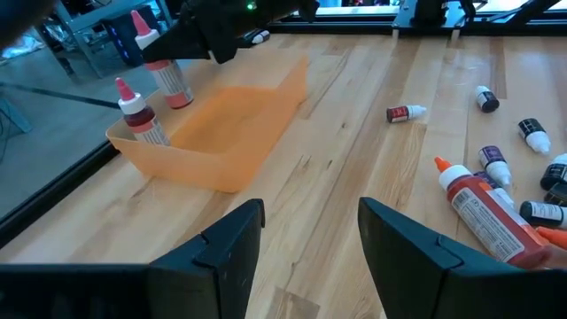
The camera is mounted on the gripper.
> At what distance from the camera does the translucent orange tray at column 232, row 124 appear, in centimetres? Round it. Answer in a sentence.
The camera is 44 cm from the translucent orange tray at column 232, row 124.
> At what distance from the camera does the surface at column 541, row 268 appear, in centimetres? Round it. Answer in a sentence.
The camera is 21 cm from the surface at column 541, row 268.
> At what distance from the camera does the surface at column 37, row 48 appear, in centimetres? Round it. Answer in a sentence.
The camera is 344 cm from the surface at column 37, row 48.
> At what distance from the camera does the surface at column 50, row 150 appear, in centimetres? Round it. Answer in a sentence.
The camera is 206 cm from the surface at column 50, row 150.
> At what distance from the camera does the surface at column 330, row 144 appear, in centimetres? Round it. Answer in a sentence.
The camera is 37 cm from the surface at column 330, row 144.
